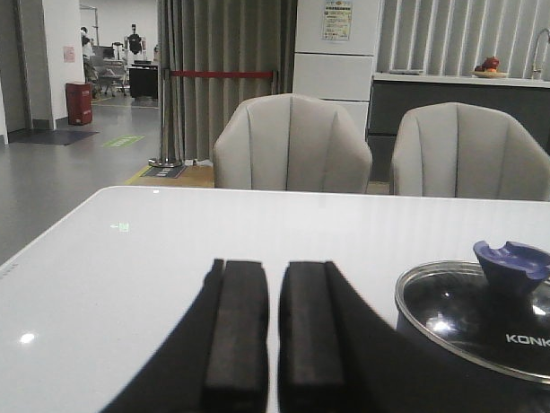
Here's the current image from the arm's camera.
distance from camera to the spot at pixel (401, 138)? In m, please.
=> 1.329 metres
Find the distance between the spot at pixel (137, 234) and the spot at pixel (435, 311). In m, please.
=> 0.475 metres
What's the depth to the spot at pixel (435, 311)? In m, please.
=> 0.348 metres
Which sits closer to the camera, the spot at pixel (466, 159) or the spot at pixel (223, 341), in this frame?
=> the spot at pixel (223, 341)
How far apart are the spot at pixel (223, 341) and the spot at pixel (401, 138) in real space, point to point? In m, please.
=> 1.323 metres
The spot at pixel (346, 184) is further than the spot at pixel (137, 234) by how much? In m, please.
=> 0.652 metres
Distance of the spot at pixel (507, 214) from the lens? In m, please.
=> 0.867 metres
